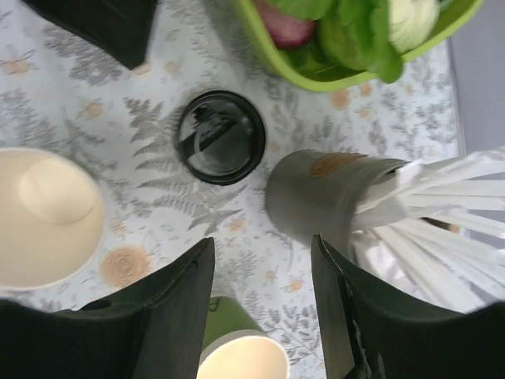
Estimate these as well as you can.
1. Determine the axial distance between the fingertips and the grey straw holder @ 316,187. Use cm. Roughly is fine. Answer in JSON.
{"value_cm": 11}
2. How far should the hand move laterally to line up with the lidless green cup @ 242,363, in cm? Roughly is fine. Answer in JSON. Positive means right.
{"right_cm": -2}
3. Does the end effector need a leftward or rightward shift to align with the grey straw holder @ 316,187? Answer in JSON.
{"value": "right"}
